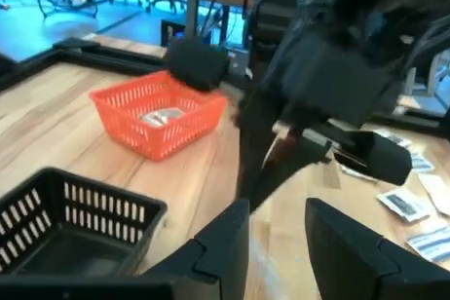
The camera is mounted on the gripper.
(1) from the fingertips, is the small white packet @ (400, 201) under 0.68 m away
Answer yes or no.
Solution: Yes.
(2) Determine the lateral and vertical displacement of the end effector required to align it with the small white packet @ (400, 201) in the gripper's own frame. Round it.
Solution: 0.18 m right, 0.13 m down.
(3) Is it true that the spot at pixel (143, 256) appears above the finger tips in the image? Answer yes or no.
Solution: No.
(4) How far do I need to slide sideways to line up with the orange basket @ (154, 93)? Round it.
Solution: 0.15 m left.
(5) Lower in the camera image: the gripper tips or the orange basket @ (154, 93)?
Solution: The gripper tips.
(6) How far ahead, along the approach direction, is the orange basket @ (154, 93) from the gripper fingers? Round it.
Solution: 0.38 m.
